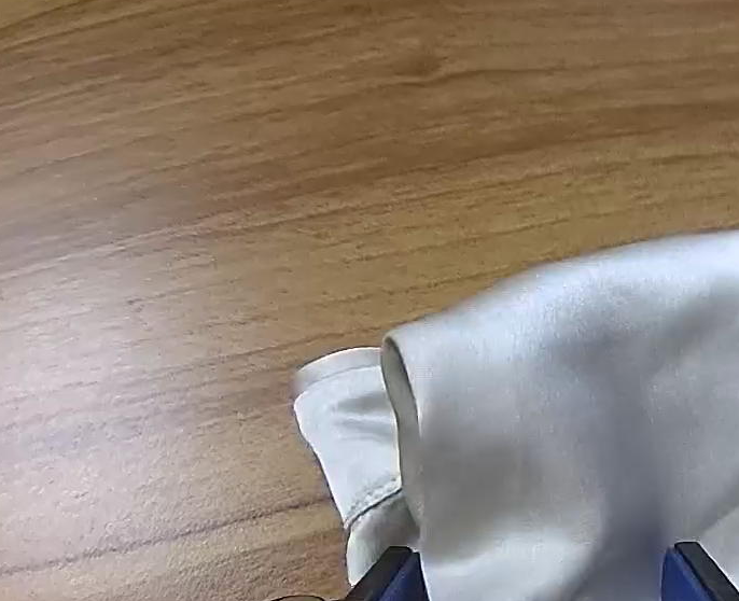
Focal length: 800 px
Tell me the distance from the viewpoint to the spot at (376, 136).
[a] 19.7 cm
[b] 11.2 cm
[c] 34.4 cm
a
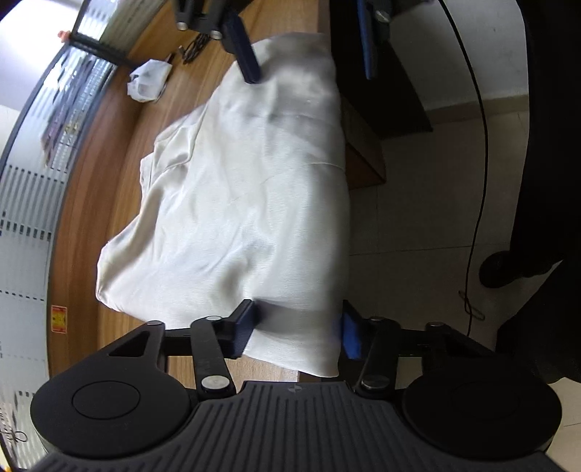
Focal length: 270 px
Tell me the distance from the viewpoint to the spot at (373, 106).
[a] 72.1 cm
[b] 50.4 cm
a
